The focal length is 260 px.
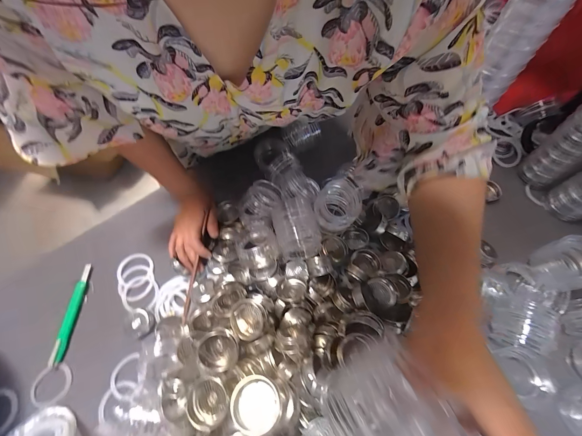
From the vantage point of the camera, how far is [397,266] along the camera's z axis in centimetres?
40.0

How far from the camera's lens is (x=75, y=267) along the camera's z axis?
44.7 cm

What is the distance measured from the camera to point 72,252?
0.46m

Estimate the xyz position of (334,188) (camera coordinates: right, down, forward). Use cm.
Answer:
(7.1, -4.8, 42.3)

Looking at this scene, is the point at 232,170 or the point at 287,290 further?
the point at 232,170

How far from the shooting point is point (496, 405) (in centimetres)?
15.0

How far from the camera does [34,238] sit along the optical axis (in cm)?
115.5

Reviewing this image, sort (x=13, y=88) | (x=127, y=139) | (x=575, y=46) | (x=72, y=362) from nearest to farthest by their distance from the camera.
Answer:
(x=13, y=88) → (x=127, y=139) → (x=72, y=362) → (x=575, y=46)

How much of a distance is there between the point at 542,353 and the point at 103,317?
0.64 m

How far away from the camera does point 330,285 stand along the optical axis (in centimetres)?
37.8

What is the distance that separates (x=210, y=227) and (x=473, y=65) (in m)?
0.39

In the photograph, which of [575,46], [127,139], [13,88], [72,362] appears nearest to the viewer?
[13,88]

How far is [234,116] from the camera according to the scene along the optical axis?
31.9cm

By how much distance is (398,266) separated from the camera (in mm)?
399

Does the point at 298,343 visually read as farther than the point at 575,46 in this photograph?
No

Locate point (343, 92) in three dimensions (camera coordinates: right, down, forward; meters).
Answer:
(0.054, -0.130, 0.270)

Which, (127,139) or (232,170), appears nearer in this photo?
(127,139)

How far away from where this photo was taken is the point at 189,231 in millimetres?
426

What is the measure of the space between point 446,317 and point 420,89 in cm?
19.7

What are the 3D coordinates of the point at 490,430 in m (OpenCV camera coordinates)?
(0.110, 0.117, 0.144)

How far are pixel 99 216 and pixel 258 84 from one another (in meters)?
1.41

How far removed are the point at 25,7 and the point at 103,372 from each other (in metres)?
0.45

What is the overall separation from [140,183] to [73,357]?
120.4 cm
